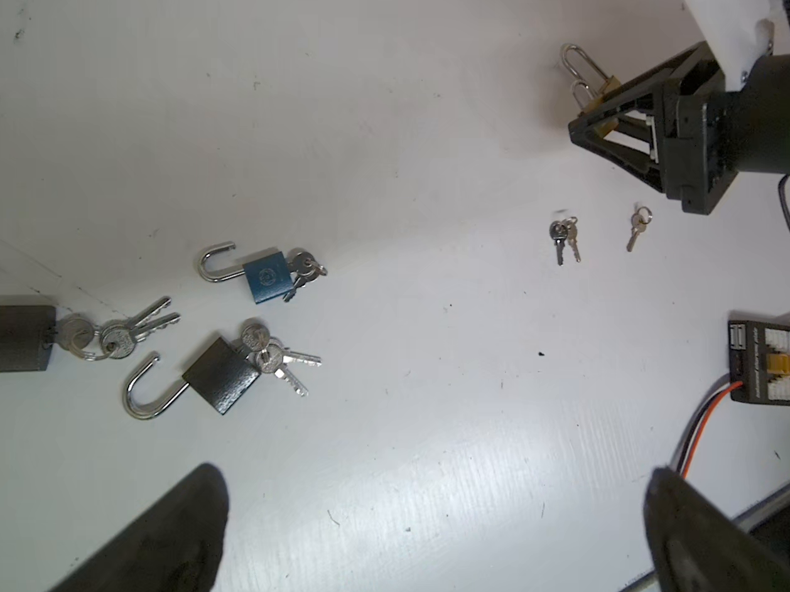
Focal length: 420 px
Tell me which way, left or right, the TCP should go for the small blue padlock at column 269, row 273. left
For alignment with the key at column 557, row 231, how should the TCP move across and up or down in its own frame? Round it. right 10 centimetres, then down 5 centimetres
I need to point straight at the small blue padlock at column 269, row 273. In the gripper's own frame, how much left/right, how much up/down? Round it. left 10 centimetres, then down 4 centimetres
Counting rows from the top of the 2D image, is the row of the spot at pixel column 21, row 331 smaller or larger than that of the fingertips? smaller
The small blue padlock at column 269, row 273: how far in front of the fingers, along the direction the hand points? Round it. 17 centimetres
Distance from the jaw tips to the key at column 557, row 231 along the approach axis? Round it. 25 centimetres
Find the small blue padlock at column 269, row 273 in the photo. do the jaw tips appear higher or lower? lower
